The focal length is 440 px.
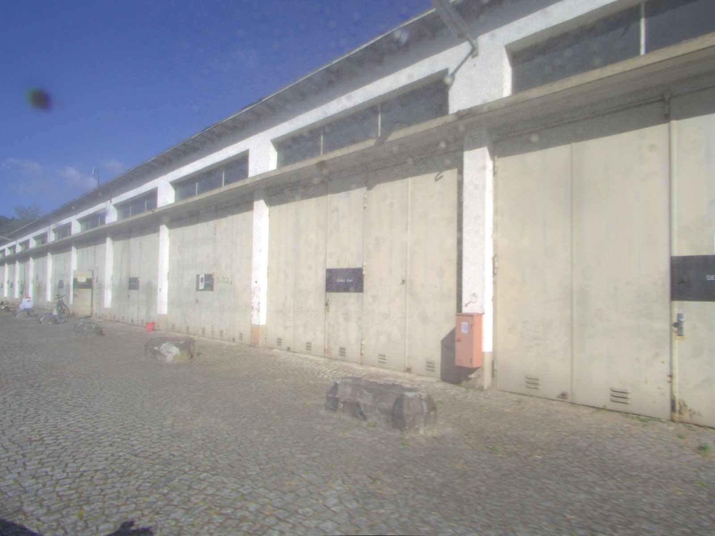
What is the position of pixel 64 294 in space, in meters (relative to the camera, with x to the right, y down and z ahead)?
(-16.69, 1.46, 25.58)

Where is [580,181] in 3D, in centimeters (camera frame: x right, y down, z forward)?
(287, -107, 556)

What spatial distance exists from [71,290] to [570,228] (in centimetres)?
2546

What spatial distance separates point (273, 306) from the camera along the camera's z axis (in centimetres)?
1043

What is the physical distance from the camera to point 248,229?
37.5 ft

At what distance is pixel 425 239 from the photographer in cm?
734

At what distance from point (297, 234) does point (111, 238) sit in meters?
13.2

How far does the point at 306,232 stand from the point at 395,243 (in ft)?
8.57

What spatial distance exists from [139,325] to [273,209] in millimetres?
9374

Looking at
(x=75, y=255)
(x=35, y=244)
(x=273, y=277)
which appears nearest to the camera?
(x=273, y=277)

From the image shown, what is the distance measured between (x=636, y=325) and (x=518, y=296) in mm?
1497

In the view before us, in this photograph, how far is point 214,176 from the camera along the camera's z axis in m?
13.0

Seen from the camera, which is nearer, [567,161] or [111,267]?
[567,161]

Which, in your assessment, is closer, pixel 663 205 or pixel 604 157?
pixel 663 205

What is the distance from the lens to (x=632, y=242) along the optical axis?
16.8ft

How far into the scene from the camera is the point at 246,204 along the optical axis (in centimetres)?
1157

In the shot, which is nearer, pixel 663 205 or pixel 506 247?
pixel 663 205

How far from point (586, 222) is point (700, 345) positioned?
181 centimetres

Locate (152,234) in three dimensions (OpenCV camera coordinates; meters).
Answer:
(-7.42, -1.17, 16.22)

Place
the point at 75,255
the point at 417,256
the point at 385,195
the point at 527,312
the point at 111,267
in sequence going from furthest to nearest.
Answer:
the point at 75,255
the point at 111,267
the point at 385,195
the point at 417,256
the point at 527,312

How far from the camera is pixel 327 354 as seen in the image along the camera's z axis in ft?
29.5

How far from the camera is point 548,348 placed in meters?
5.76

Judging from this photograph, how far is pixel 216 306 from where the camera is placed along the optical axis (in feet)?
40.9
